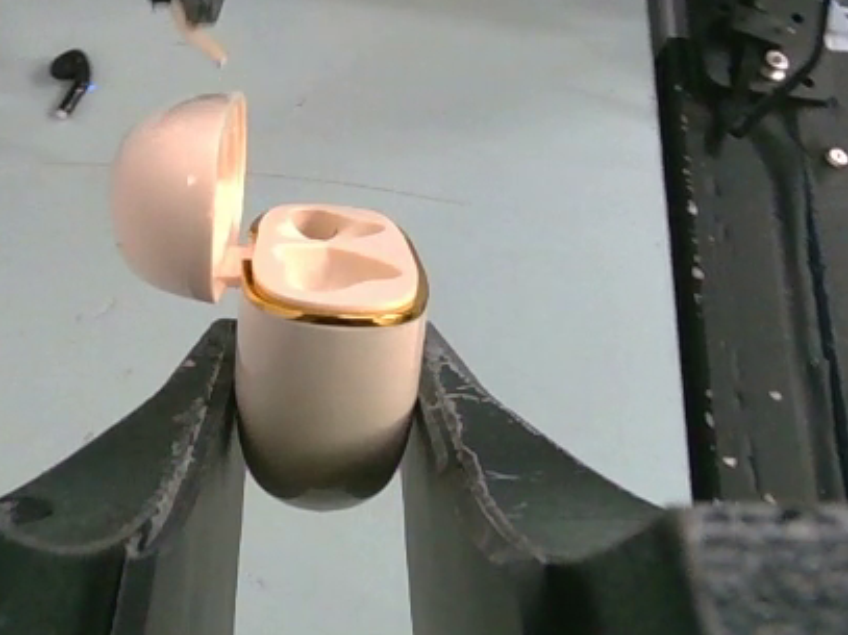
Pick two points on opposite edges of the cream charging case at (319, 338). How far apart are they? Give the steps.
Real span ~ 5.0 cm
Opposite edges: (180, 104), (395, 466)
Apparent span = sqrt((395 - 180)**2 + (466 - 104)**2) = 421 px
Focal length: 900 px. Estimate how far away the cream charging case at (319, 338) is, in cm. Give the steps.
Depth = focal length * real span / apparent span = 900 * 5.0 / 421 = 10.7 cm
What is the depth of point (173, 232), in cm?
9.8
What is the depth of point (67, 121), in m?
0.397
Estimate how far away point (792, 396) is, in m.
0.382
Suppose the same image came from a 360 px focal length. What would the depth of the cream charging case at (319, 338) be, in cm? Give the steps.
Depth = focal length * real span / apparent span = 360 * 5.0 / 421 = 4.3 cm
